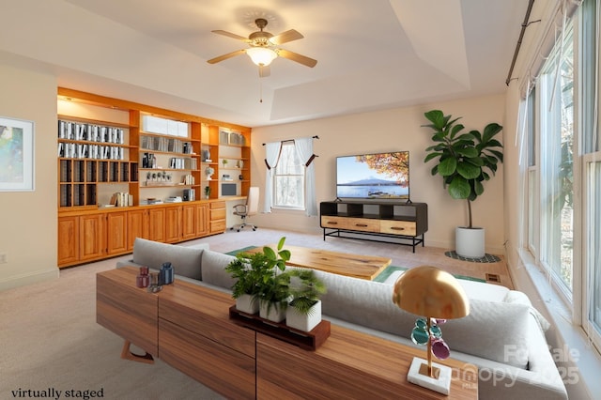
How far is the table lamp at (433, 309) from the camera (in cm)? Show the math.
Edge pixels: (439, 269), (411, 383)
Actual size: about 31.8 cm
Size in the image = sqrt((439 - 411)^2 + (383 - 269)^2) = 117 px
Focal length: about 290 px
Depth = focal length * actual size / size in the image = 290 * 31.8 / 117 = 78.8 cm
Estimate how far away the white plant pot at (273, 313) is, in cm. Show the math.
Edge pixels: (258, 312), (285, 312)
Actual size: about 10.7 cm
Size in the image = 285 - 258 = 27 px
Depth = focal length * actual size / size in the image = 290 * 10.7 / 27 = 114.9 cm
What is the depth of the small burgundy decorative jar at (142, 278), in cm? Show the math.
Edge pixels: (142, 266), (142, 288)
Actual size: about 13.3 cm
Size in the image = 288 - 266 = 22 px
Depth = focal length * actual size / size in the image = 290 * 13.3 / 22 = 175.3 cm
